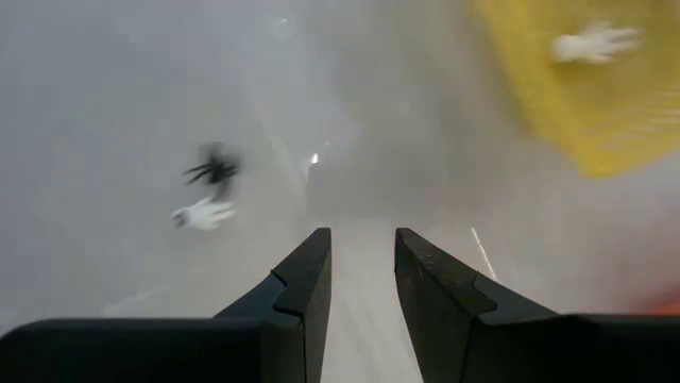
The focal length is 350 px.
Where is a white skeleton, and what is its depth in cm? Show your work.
Pixel: (589, 47)
Edge pixels: (553, 42), (639, 42)
Size in pixels = 639 - 553 = 86 px
Physical size ~ 3.9 cm
Depth = focal length * physical size / size in pixels = 350 * 3.9 / 86 = 15.9 cm
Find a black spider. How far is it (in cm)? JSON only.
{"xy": [220, 166], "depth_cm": 20.6}
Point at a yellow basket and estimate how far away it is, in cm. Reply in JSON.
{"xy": [602, 107], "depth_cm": 16.9}
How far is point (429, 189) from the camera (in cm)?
19.1
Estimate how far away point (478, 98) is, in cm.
18.2
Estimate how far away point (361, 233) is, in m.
0.199
